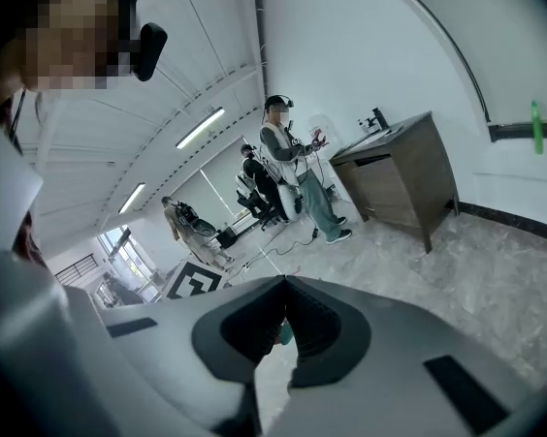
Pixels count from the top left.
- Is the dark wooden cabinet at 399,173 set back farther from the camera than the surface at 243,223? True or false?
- false
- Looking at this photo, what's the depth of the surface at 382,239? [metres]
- about 1.049 m
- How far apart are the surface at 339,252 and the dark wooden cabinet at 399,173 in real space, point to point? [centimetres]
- about 92.3 cm
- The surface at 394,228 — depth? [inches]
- about 41.3 in
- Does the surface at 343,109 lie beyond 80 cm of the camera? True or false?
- true
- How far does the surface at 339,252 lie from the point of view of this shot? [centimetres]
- about 131.6 cm
